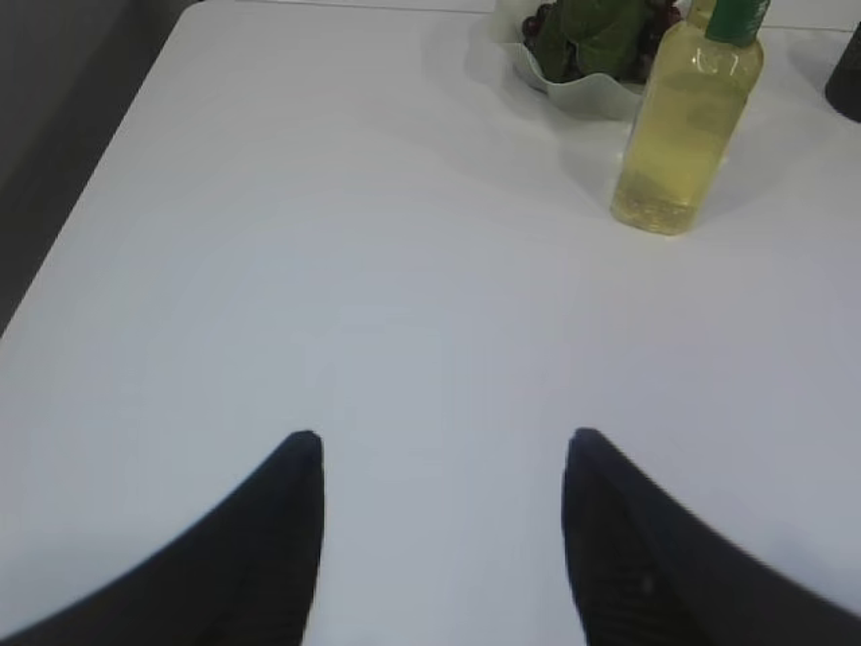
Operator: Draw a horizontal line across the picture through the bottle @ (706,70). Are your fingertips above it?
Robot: no
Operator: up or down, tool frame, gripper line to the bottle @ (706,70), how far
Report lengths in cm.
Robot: up by 5.8 centimeters
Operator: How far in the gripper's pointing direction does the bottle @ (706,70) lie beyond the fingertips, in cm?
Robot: 31.5 centimeters
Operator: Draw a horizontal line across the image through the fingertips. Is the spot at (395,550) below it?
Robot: yes
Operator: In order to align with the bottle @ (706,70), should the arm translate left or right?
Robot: right
